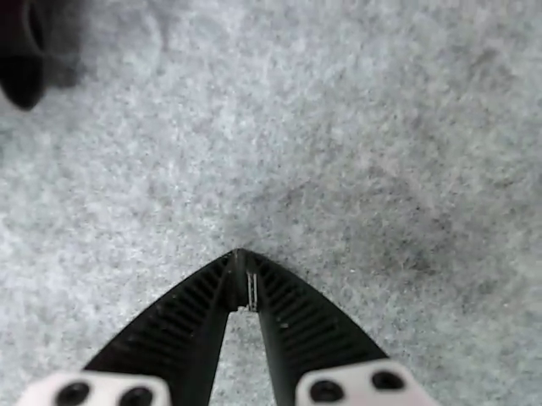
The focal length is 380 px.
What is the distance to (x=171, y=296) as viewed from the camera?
103 mm

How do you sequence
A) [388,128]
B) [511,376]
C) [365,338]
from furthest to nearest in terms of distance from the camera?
[511,376], [388,128], [365,338]

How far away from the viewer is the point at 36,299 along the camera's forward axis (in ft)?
0.416

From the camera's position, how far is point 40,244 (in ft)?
0.397

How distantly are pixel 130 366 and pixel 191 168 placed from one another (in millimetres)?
55

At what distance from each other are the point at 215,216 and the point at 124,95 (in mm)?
43

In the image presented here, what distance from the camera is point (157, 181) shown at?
0.378ft

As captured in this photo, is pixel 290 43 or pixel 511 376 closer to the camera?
pixel 290 43

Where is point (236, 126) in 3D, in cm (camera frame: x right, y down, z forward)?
(-0.7, -2.1, 11.0)

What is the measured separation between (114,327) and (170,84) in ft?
0.269

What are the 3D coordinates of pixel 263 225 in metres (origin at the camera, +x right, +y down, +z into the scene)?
(0.001, 0.008, 0.119)

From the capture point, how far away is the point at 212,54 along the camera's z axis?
0.105 metres

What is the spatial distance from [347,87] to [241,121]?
0.031 metres

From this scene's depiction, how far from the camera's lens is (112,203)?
0.384 feet

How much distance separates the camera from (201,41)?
0.104m

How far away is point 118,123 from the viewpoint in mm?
110

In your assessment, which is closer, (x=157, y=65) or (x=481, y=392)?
(x=157, y=65)

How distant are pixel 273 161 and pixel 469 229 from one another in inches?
2.51

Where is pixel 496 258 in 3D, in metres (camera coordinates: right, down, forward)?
(0.074, 0.019, 0.121)

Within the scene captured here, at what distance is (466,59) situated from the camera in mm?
105

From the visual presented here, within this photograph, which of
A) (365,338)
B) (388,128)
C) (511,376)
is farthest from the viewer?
(511,376)

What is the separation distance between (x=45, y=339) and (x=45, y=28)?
0.099m
